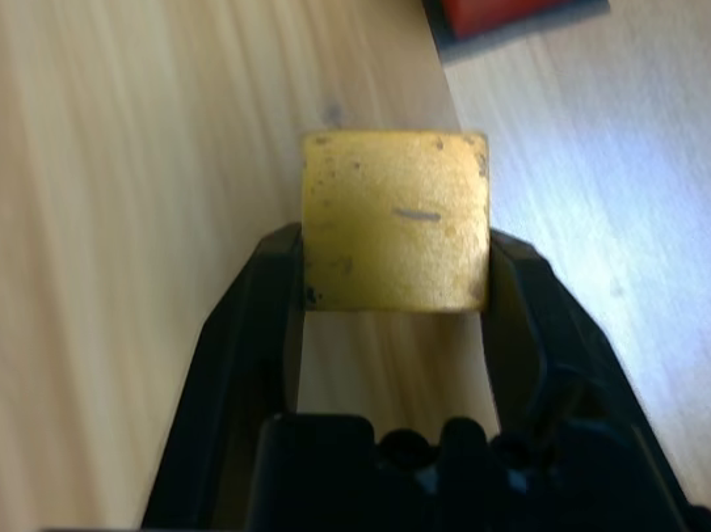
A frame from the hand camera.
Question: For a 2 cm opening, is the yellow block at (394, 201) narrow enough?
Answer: No

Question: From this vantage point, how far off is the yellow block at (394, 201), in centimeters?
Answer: 10.9

